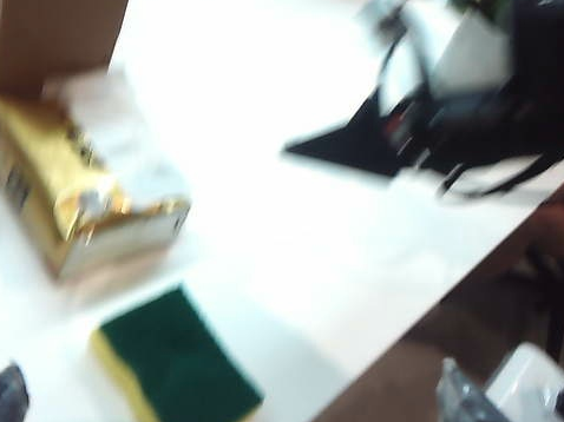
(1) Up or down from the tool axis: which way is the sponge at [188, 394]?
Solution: down
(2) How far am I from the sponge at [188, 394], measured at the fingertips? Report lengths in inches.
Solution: 10.5 in
